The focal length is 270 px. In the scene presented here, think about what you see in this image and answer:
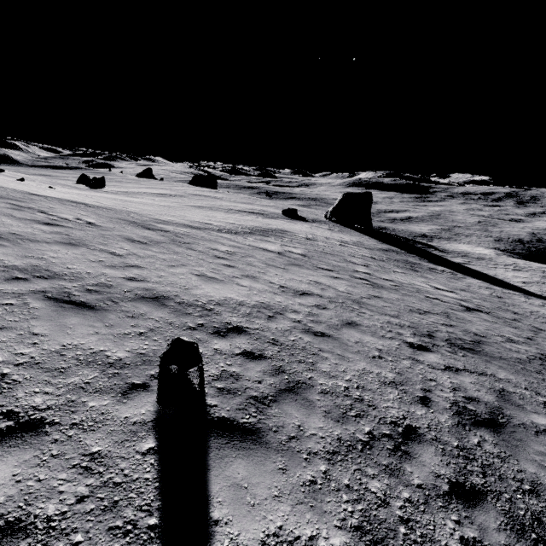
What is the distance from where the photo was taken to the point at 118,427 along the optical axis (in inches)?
143

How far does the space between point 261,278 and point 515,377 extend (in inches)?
344

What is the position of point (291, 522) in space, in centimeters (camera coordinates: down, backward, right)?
(291, -318, 21)

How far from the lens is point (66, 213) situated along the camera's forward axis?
1209 cm

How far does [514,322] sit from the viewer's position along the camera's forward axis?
566 inches

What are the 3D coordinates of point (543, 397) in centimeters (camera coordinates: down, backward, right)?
(348, -760, 754)

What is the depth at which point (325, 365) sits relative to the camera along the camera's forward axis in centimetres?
633

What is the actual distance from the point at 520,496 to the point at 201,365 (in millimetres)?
5674

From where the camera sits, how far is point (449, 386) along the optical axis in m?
6.90

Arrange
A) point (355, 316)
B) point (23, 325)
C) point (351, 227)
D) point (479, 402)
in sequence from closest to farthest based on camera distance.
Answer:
point (23, 325), point (479, 402), point (355, 316), point (351, 227)

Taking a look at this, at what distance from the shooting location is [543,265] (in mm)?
41062

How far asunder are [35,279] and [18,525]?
5278mm

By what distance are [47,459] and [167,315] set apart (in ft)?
11.9

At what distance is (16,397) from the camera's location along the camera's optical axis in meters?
3.58

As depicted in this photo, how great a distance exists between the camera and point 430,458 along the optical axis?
4.66m

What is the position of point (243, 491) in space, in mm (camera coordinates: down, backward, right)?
(2676, -3338, -360)

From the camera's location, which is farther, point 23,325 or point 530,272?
point 530,272

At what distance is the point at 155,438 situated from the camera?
363 cm

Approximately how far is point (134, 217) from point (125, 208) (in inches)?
166

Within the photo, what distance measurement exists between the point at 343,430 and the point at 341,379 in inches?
53.9

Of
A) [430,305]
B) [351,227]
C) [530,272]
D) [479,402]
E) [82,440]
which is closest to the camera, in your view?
[82,440]

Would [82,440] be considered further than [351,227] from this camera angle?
No

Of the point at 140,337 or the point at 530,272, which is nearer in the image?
the point at 140,337
